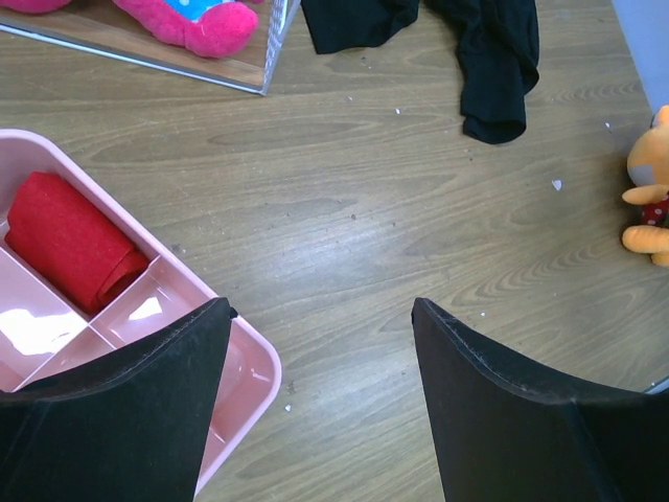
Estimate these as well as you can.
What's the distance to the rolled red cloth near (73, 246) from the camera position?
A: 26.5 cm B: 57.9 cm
A
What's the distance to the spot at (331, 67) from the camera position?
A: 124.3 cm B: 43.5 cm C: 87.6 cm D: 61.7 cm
B
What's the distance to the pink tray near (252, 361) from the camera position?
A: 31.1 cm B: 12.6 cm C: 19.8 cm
A
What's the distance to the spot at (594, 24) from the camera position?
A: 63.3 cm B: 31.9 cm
A
